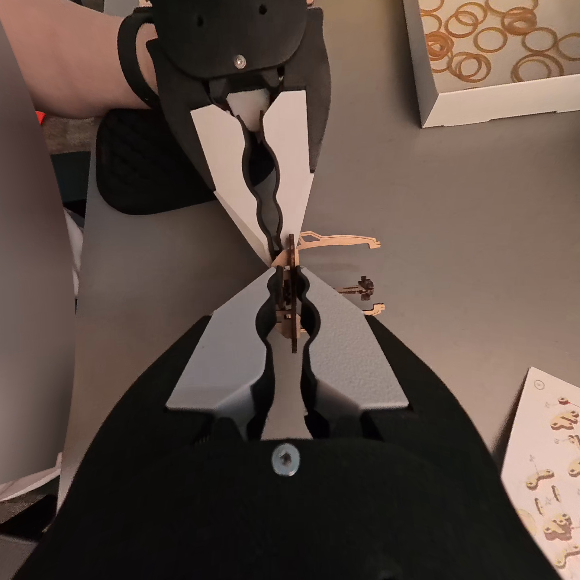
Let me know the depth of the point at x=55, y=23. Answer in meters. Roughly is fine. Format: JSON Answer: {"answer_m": 0.20}
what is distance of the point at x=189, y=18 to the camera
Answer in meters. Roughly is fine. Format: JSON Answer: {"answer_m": 0.11}
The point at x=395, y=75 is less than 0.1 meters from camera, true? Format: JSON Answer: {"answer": false}
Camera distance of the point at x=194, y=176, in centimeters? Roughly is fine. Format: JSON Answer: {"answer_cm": 23}
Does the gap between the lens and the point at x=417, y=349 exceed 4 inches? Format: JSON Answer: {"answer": true}
